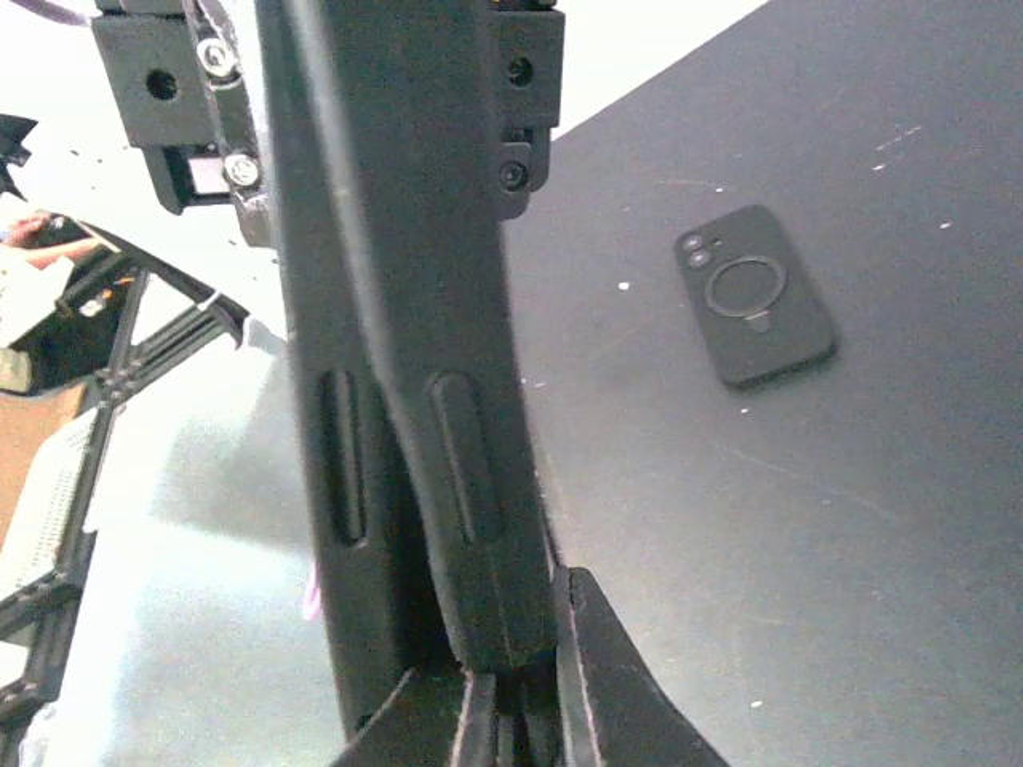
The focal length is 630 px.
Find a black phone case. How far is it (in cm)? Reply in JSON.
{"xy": [761, 315], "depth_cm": 42.1}
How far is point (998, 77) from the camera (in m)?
0.438
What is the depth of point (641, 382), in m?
0.457
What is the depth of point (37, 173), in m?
0.374
